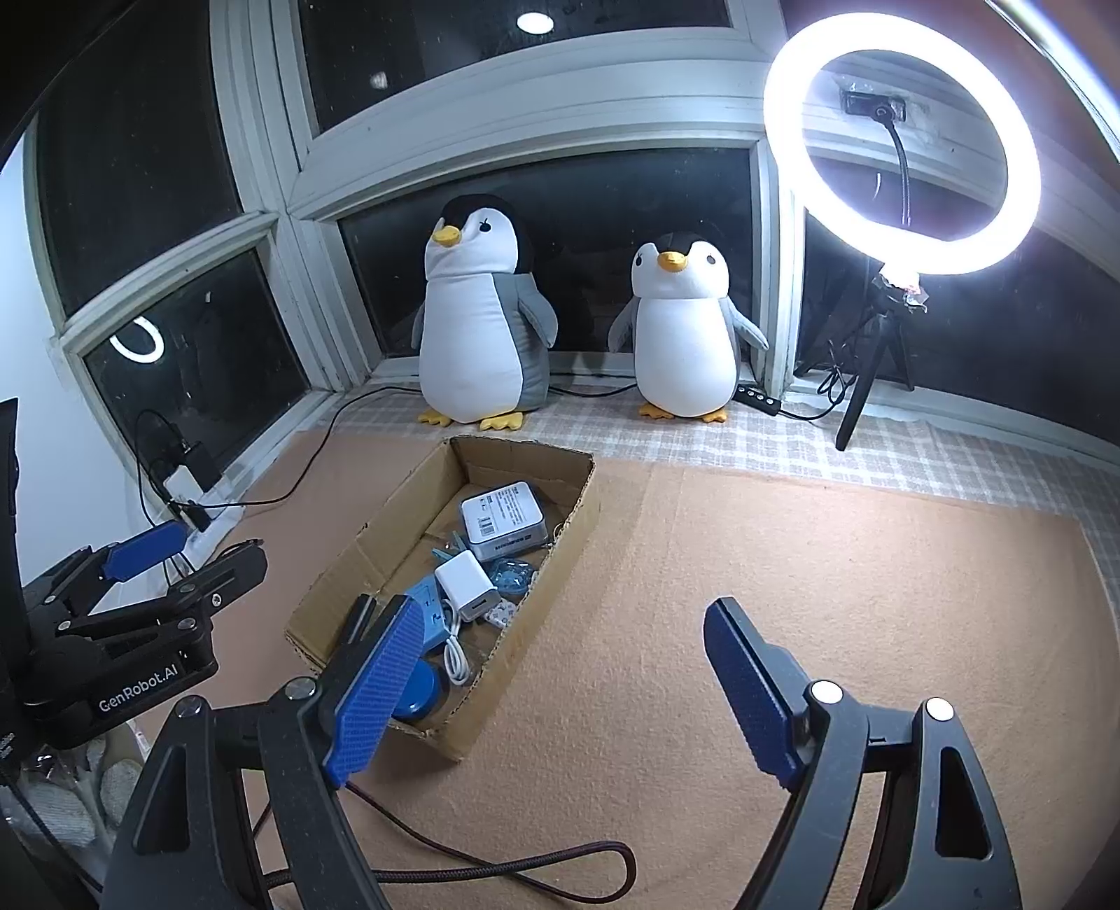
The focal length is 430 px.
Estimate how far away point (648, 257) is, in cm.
39.8
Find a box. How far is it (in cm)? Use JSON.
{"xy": [386, 557], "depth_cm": 37.5}
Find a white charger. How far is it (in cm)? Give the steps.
Location: (468, 589)
Endpoints: (447, 599), (486, 574)
Size in pixels = √((486 - 447)² + (599 - 574)²) = 46 px
Physical size ≈ 3.6 cm
Depth = focal length · physical size / size in pixels = 430 · 3.6 / 46 = 33.7 cm
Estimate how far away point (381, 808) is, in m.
0.22
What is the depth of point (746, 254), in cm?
43.7
